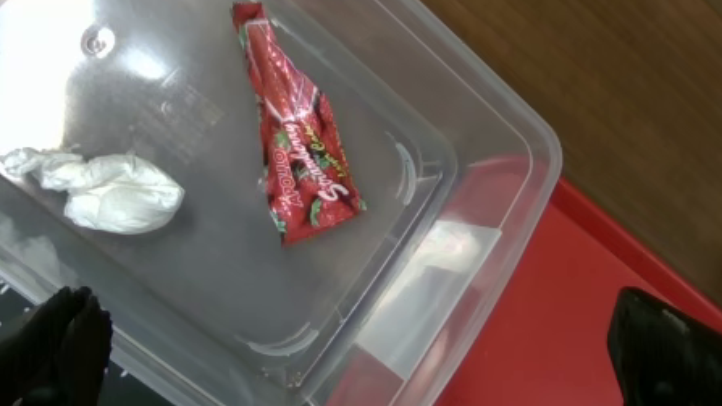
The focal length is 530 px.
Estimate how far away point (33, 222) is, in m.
0.25
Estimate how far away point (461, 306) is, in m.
0.23
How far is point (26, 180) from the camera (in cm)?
25.5
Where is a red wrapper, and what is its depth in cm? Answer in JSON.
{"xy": [314, 198], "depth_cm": 29.6}
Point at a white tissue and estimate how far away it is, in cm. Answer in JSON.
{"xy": [123, 194], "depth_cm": 24.7}
